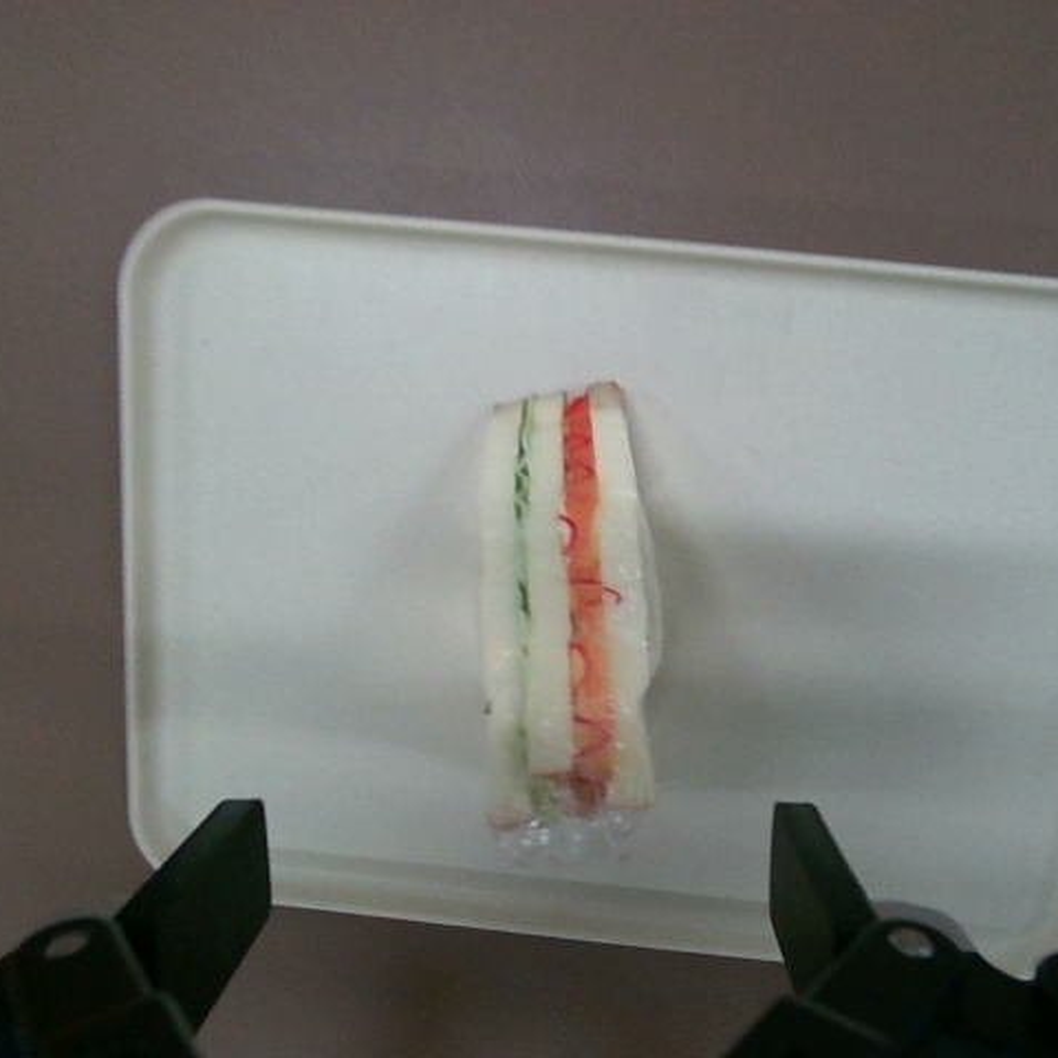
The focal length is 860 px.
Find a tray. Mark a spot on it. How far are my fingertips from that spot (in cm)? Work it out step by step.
Where the fingertips would meet: at (526, 814), depth: about 16.3 cm
Tray: at (913, 554), depth: about 31.4 cm
Forward = object depth - fingertip depth = 31.4 - 16.3 = 15.1 cm
Right of the fingertips: about 13.1 cm
Down from the fingertips: about -4.7 cm
Total distance = sqrt(forward^2 + right^2 + down^2) = sqrt(15.1^2 + 13.1^2 + (-4.7)^2) = 20.5 cm
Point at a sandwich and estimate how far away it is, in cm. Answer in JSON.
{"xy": [569, 620], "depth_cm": 25.5}
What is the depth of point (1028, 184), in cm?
28.8
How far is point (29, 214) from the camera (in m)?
0.306
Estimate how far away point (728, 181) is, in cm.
29.2
